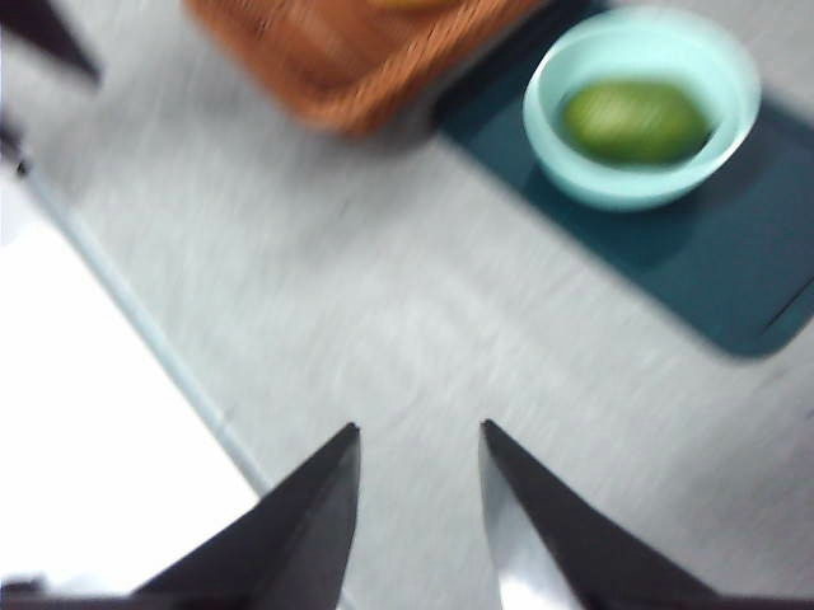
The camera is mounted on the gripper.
- How do I get my jaws over to the basket at column 359, row 54? Need all three directions. (Unit: cm)
- left by 4.4 centimetres, then up by 9.1 centimetres, then forward by 37.0 centimetres
